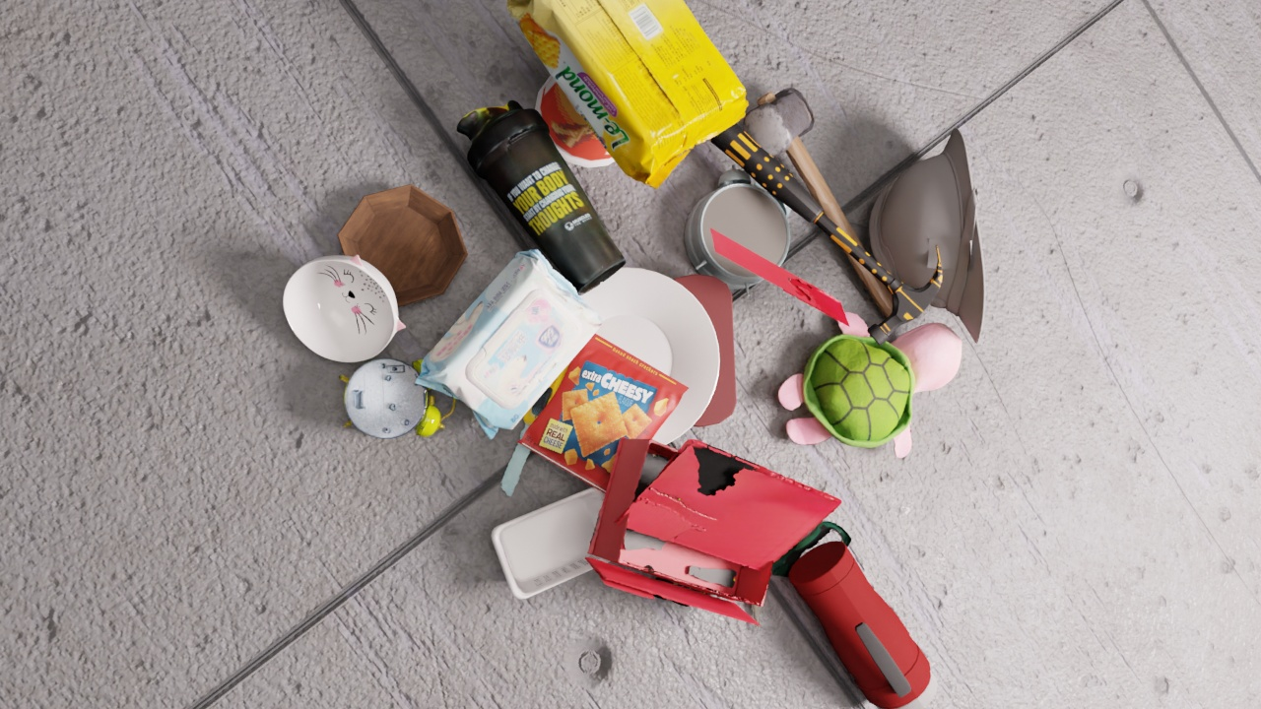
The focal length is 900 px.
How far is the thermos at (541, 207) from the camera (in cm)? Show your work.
Edge pixels: (484, 107), (591, 288)
Real size across the line of sight ≈ 22.9 cm
Size in pixels = sqrt((591 - 484)^2 + (288 - 107)^2) = 210 px
Distance from the camera = focal length * real size / size in pixels = 900 * 22.9 / 210 = 98.1 cm
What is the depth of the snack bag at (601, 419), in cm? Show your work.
Edge pixels: (606, 340), (508, 495)
Real size across the line of sight ≈ 19.8 cm
Size in pixels = sqrt((606 - 508)^2 + (495 - 340)^2) = 183 px
Distance from the camera = focal length * real size / size in pixels = 900 * 19.8 / 183 = 97.4 cm
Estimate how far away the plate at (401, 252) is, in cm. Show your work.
Edge pixels: (362, 198), (451, 282)
Real size across the line of sight ≈ 13.2 cm
Size in pixels = sqrt((451 - 362)^2 + (282 - 198)^2) = 122 px
Distance from the camera = focal length * real size / size in pixels = 900 * 13.2 / 122 = 97.4 cm
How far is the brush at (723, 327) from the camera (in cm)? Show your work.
Edge pixels: (700, 274), (719, 423)
Real size across the line of sight ≈ 17.3 cm
Size in pixels = sqrt((719 - 700)^2 + (423 - 274)^2) = 150 px
Distance from the camera = focal length * real size / size in pixels = 900 * 17.3 / 150 = 103.8 cm
